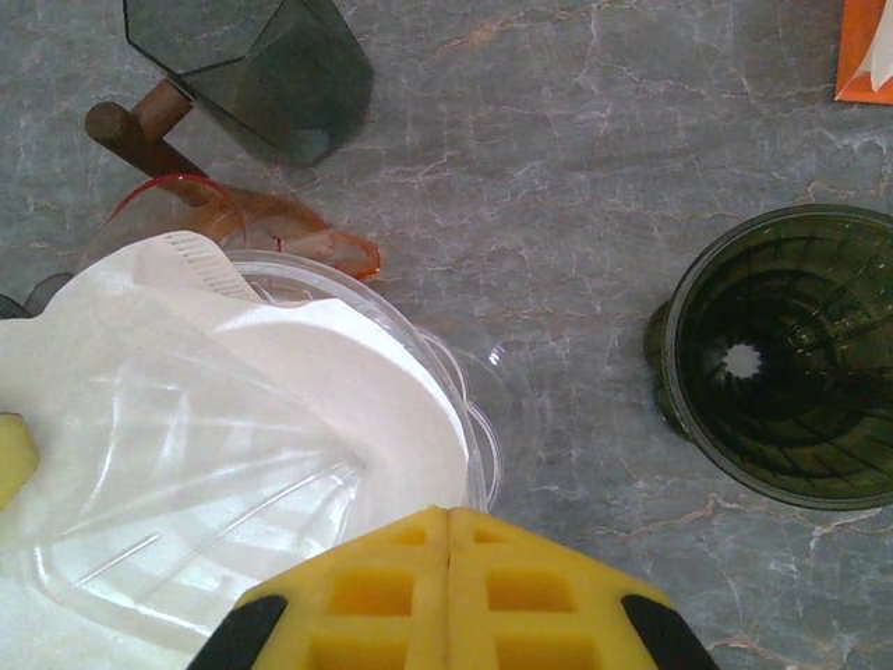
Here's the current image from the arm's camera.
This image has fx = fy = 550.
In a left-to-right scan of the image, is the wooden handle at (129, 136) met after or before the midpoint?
Before
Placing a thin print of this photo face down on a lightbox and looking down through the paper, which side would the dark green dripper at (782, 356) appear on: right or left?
Left
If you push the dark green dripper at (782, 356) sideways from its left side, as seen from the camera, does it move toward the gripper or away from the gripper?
Away from the gripper
